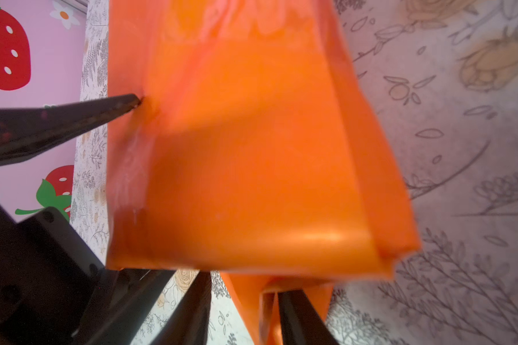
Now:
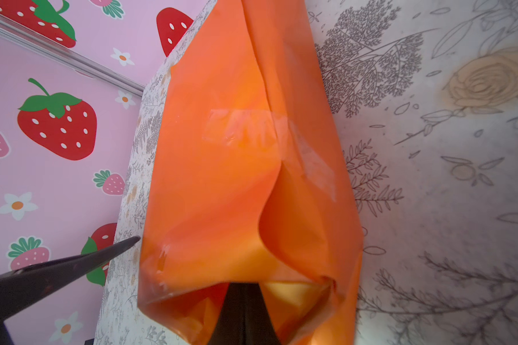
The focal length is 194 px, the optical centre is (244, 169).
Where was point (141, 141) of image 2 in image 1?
[90, 71]
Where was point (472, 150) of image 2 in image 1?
[411, 69]
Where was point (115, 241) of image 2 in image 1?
[75, 182]
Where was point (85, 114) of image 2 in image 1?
[10, 29]
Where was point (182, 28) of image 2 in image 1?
out of view
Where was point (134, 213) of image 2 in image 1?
[90, 153]
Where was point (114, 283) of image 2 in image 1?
[78, 223]
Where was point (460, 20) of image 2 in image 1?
out of view
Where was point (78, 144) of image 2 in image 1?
[7, 70]
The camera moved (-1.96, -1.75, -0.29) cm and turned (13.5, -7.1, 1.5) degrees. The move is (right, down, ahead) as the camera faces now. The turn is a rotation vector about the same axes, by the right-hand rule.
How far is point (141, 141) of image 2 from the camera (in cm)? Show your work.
In image 1: (90, 71)
Lens distortion: small, but non-square pixels can throw off triangulation
Depth ≈ 55.7 cm
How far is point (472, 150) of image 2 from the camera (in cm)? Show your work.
In image 1: (411, 69)
Lens distortion: small, but non-square pixels can throw off triangulation
Depth ≈ 9.5 cm
